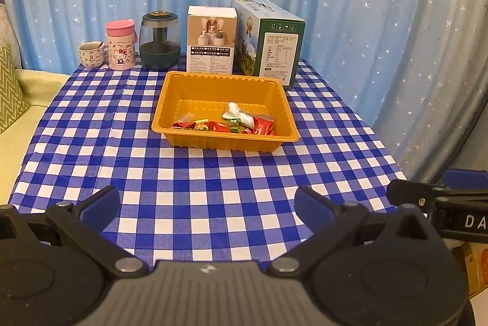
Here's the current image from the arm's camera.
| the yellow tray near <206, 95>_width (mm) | 269 |
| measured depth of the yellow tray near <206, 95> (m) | 0.636 |
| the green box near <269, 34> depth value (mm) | 616 |
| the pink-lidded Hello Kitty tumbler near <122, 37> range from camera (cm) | 72.0 |
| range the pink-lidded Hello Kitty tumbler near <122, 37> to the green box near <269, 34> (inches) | 16.2 |
